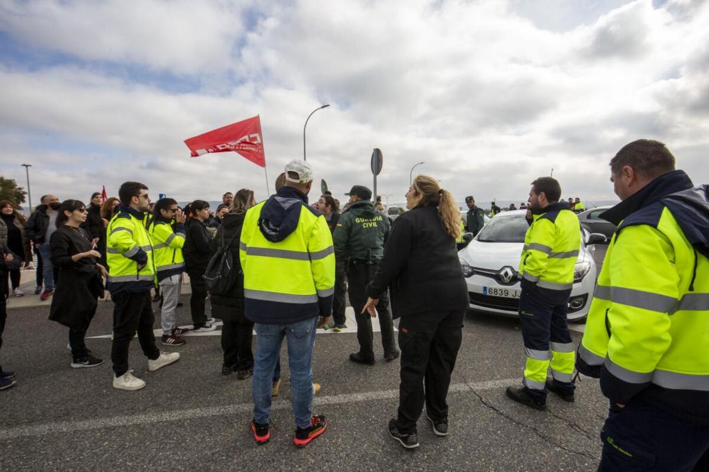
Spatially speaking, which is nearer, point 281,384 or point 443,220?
point 443,220

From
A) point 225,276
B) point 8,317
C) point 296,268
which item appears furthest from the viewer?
point 8,317

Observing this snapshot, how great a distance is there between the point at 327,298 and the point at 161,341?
10.7ft

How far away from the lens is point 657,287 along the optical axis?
1188 millimetres

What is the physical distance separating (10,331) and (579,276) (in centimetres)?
797

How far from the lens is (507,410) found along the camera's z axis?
9.02 feet

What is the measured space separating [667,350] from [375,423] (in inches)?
78.5

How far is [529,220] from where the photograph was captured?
13.1ft

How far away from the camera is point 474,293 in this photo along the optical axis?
4.85 m

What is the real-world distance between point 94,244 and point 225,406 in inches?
113

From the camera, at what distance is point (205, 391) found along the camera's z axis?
10.2 ft

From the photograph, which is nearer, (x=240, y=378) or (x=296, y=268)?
(x=296, y=268)

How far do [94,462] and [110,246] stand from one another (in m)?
1.83

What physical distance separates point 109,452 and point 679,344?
336 centimetres

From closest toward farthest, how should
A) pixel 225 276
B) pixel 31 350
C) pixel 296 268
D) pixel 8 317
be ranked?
1. pixel 296 268
2. pixel 225 276
3. pixel 31 350
4. pixel 8 317

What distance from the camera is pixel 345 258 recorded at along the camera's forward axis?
3.83 meters

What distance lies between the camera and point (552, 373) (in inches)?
123

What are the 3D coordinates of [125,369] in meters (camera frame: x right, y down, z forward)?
(-2.25, 1.31, 3.19)

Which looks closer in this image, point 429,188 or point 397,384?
point 429,188

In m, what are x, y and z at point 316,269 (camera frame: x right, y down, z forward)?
(-0.27, 0.23, 2.30)

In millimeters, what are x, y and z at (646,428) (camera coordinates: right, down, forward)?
(1151, 759, 1280)

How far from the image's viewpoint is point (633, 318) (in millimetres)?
1210

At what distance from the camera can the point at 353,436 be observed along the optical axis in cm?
245
